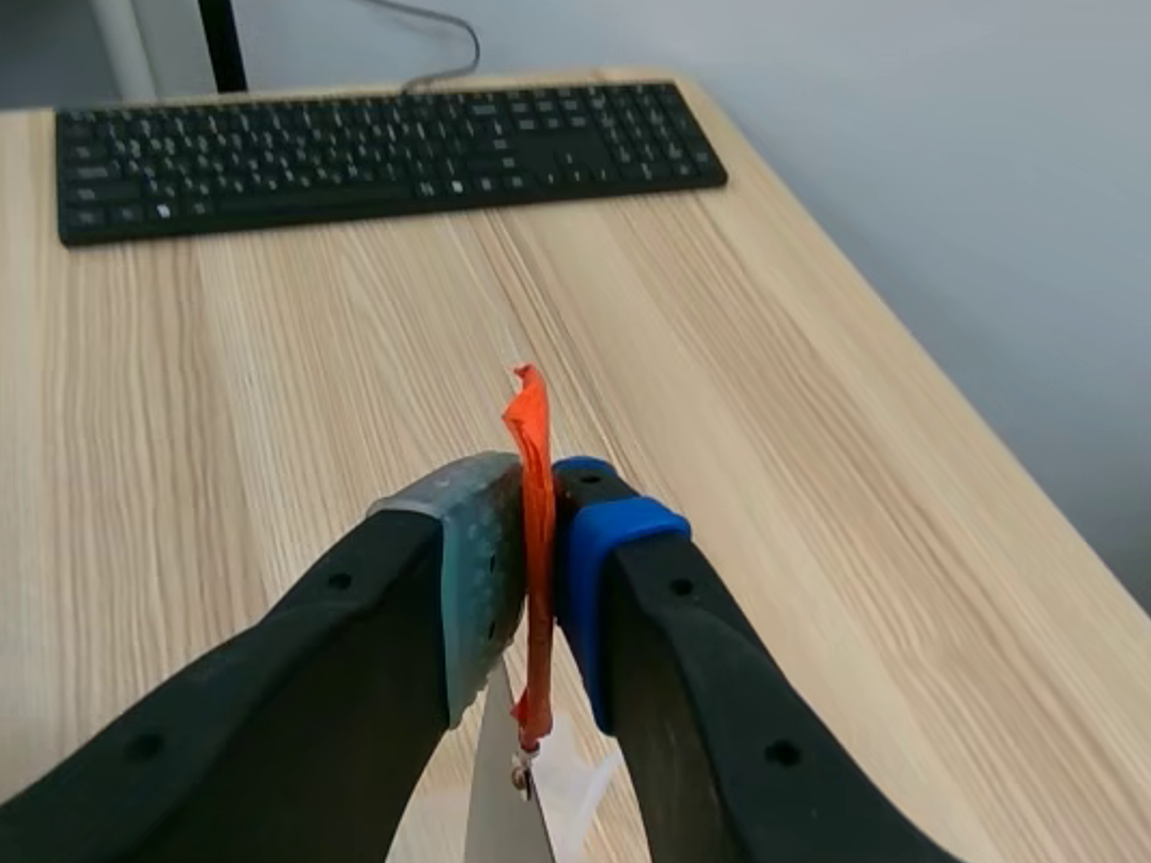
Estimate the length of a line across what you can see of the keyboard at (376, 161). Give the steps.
Real size ≈ 40.5 cm
Opposite edges: (58, 178), (711, 145)
Size in the image = sqrt((711 - 58)^2 + (178 - 145)^2) = 654 px
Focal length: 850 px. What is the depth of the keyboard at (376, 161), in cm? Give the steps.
Depth = focal length * real size / size in the image = 850 * 40.5 / 654 = 52.6 cm
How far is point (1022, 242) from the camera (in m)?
0.68
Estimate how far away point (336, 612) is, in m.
0.08
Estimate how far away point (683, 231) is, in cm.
54.7
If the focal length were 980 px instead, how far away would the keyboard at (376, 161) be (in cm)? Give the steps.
Depth = focal length * real size / size in the image = 980 * 40.5 / 654 = 60.7 cm
